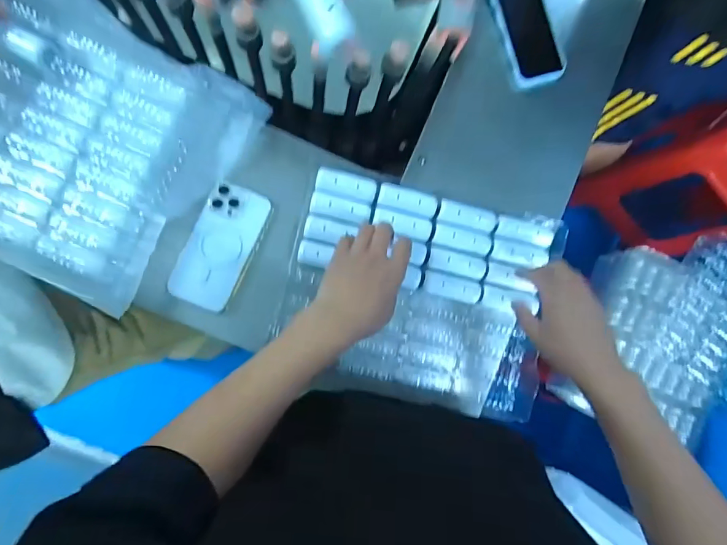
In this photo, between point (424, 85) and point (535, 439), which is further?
point (535, 439)

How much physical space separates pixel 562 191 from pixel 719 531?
44.3 centimetres

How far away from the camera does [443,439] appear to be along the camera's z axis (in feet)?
1.78

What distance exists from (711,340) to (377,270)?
2.702 feet

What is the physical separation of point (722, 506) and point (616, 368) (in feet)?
0.41

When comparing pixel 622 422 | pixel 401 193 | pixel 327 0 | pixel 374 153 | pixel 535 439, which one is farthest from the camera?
pixel 535 439

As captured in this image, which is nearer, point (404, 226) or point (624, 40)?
point (404, 226)

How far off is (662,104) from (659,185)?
1.595ft

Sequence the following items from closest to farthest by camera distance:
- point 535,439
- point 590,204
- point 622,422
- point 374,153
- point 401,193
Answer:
point 622,422, point 401,193, point 374,153, point 535,439, point 590,204

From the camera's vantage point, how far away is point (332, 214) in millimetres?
531

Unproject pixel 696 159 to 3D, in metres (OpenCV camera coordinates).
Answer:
(0.909, -0.309, 1.149)

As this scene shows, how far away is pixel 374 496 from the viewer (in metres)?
0.54

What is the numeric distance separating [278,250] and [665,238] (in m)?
1.30

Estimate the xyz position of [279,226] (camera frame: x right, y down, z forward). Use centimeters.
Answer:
(-11.3, -6.1, 56.4)

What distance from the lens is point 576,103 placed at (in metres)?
0.62

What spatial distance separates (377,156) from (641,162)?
1037 mm

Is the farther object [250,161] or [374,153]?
[374,153]

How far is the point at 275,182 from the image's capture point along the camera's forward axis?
1.845ft

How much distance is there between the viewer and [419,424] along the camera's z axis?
0.56 metres

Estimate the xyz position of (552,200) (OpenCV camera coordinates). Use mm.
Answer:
(283, -107, 629)

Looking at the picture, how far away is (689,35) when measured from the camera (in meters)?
0.73

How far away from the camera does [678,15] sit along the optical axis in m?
0.72

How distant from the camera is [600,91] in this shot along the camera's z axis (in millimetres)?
627
